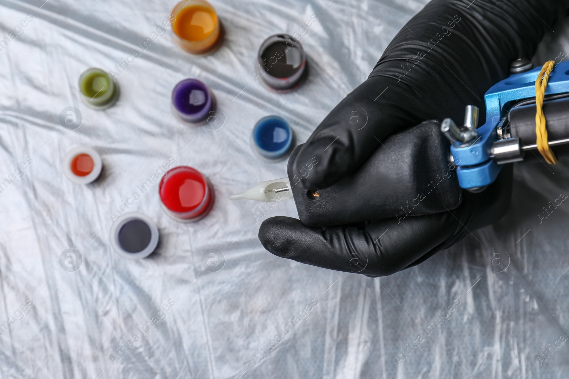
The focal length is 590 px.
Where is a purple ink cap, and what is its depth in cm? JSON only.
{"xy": [192, 100], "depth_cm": 23.1}
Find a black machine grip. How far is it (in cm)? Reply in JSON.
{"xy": [384, 182], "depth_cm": 17.7}
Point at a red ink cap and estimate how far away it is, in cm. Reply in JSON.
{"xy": [186, 194], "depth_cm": 22.8}
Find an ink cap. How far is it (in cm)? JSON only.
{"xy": [281, 62], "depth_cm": 23.1}
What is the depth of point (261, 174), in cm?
22.9
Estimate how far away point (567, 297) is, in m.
0.214
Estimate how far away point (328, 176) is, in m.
0.174
